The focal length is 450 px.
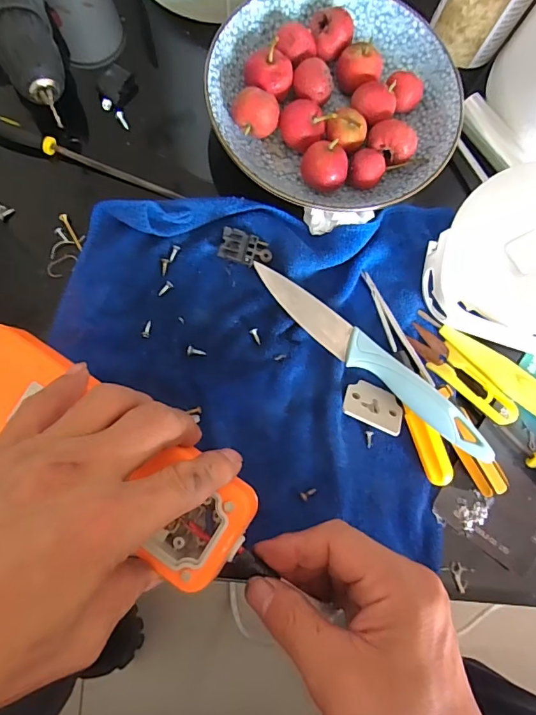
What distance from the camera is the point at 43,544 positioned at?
152 millimetres

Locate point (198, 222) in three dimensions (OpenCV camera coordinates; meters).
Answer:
(-0.049, -0.095, 0.316)

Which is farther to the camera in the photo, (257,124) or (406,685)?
(257,124)

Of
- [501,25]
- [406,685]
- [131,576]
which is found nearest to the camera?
[406,685]

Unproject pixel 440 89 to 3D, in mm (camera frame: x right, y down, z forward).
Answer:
(125, -194, 324)

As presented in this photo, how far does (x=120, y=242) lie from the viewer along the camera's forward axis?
30.7cm

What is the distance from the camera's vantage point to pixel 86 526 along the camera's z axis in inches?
6.18

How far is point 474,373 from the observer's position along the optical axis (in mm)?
315

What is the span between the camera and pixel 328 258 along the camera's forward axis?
0.308 metres

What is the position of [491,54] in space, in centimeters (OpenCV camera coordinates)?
(17.5, -23.7, 35.1)

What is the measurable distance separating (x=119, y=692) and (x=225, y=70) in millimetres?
790

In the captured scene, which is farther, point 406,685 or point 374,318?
point 374,318

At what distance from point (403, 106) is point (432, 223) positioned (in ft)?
0.283

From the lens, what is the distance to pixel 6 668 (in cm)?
14.4

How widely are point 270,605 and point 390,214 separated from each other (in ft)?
0.871

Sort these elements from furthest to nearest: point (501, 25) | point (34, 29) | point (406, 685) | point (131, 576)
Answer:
1. point (501, 25)
2. point (34, 29)
3. point (131, 576)
4. point (406, 685)

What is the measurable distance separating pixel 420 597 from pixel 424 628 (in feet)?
0.039

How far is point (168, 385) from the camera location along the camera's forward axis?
293mm

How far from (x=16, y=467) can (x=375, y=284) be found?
247 mm

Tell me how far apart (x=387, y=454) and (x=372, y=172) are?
0.634 feet

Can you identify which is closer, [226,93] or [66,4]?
[226,93]

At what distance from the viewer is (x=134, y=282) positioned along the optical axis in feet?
1.003

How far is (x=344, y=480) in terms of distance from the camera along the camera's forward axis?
11.47 inches
